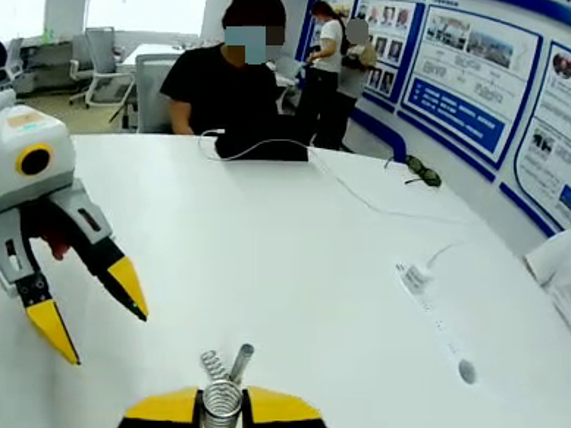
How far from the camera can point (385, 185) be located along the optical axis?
804 millimetres

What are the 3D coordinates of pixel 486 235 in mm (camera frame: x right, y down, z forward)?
(618, 46, 795)

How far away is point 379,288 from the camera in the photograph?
0.439m

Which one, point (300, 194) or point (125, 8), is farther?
point (125, 8)

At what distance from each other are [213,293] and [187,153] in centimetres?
39.7

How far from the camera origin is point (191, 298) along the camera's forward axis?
1.066 feet

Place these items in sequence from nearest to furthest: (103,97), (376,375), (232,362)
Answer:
(232,362), (376,375), (103,97)

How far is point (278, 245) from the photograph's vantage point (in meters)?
0.453

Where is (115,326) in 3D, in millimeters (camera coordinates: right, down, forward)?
(-168, 112, 261)

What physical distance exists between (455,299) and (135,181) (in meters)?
0.604

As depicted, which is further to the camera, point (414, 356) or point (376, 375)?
point (414, 356)

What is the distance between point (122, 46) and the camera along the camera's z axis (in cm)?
355.7

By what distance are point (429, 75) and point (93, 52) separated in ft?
8.842

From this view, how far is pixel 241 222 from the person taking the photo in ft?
1.564

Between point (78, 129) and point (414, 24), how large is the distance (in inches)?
132.20

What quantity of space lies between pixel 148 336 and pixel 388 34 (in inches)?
134.11

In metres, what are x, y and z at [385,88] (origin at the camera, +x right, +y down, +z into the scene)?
(1.064, -1.282, 2.887)

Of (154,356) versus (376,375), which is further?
(376,375)

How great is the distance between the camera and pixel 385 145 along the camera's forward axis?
117.41 inches

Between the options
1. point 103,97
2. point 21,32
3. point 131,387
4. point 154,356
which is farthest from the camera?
point 21,32

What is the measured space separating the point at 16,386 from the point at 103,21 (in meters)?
4.809

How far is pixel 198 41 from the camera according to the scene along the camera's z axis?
12.998ft

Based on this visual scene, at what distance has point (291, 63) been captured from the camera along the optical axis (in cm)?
237.1
